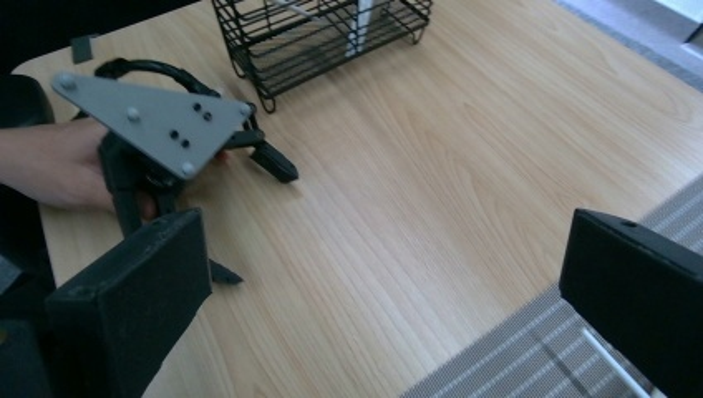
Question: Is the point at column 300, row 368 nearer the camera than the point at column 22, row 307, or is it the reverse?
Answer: the point at column 300, row 368

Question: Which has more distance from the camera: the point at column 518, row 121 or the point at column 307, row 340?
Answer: the point at column 518, row 121

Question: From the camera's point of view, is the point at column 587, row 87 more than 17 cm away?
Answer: yes

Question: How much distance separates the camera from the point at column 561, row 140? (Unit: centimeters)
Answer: 33.9 cm

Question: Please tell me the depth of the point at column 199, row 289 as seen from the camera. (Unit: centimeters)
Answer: 8.3 cm

